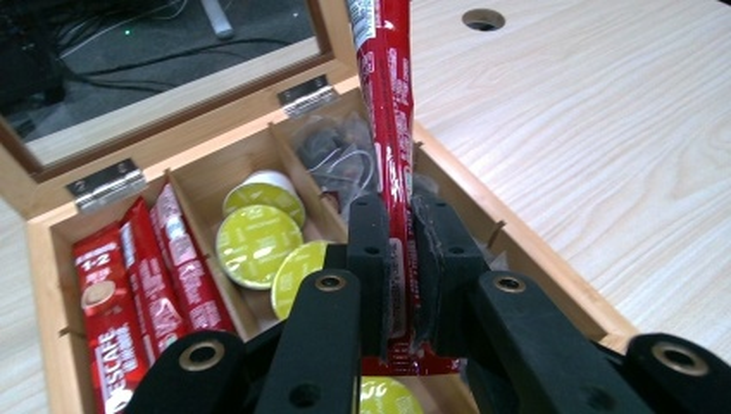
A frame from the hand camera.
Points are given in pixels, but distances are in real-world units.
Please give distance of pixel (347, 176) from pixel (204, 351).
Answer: 177mm
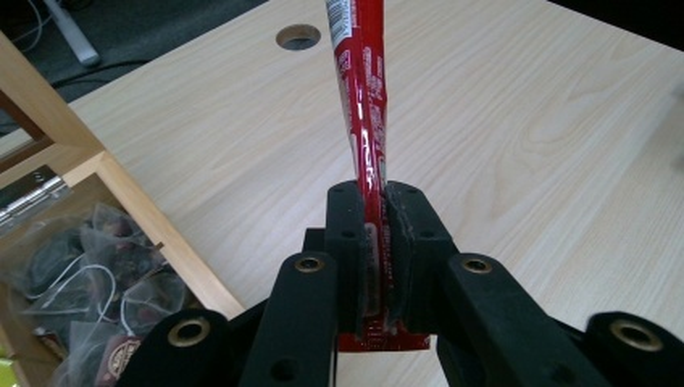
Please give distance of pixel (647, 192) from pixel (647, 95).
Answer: 120mm
